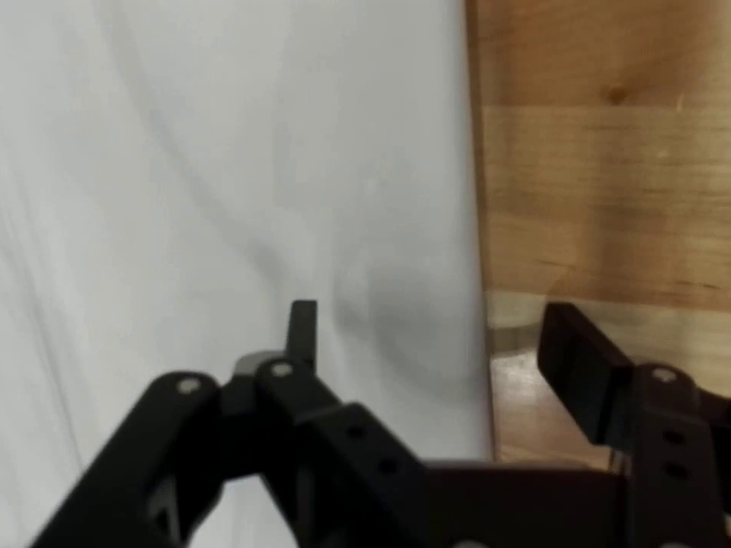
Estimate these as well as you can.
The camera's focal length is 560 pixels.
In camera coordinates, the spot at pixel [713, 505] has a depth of 80 mm.
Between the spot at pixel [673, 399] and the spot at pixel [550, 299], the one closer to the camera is the spot at pixel [673, 399].
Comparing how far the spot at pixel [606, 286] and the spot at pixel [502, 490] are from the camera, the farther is the spot at pixel [606, 286].
